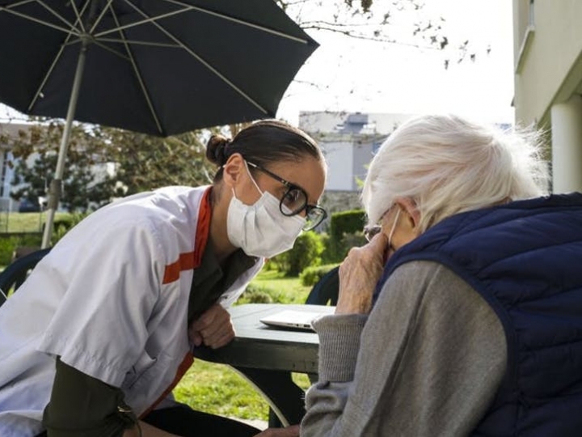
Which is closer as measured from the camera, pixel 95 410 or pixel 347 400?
pixel 347 400

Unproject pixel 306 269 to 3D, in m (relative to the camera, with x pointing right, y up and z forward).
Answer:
(0.35, -1.14, 13.72)

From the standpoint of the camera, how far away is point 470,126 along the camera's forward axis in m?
1.36

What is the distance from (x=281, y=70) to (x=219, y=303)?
1944mm

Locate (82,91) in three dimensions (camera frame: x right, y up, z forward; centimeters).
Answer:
(-149, 90, 447)

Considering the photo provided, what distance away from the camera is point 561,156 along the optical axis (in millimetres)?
6873

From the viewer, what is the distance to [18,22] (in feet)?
13.5

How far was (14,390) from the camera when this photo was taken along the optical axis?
1.63m

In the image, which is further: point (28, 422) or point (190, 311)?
point (190, 311)

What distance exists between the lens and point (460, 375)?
102 centimetres

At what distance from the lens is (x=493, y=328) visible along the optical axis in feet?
3.30

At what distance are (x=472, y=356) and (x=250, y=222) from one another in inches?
45.8

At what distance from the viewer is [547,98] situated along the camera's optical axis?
7097mm

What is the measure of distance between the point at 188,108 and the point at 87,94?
0.85 meters

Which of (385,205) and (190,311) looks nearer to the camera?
(385,205)

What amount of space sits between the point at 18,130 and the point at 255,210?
7.38 metres

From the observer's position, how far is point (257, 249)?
2.22m

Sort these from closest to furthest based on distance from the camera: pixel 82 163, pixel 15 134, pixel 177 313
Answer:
pixel 177 313 < pixel 15 134 < pixel 82 163

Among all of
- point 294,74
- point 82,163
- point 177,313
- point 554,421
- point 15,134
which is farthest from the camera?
point 82,163

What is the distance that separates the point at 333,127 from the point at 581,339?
10383 mm

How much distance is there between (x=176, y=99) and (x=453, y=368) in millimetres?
3467

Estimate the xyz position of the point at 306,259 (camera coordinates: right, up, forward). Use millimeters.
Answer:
(418, -1077, 16339)

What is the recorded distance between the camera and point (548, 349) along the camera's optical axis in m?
1.00
